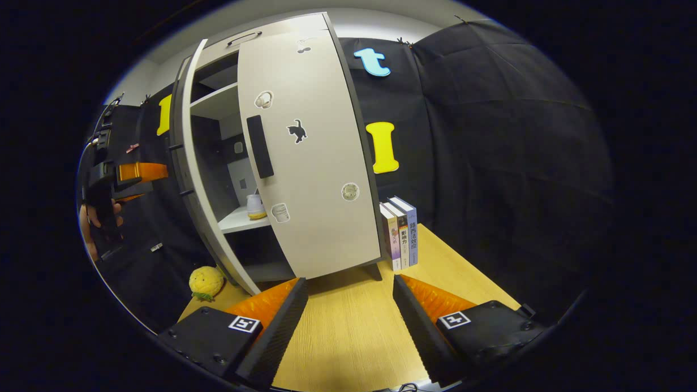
**Which is closer to the camera if you compare the spot at <256, 274> and the spot at <240, 137>?**
The spot at <256, 274>.

**Compute the depth of the spot at <399, 125> in camera coordinates. Measure in cm.**
Approx. 86.4cm.

**the spot at <247, 297> vs the spot at <364, 63>, which is further away**
The spot at <364, 63>.

**what is distance of the spot at <431, 248> to the camera
Measure in cm.**
Approx. 65.3cm.

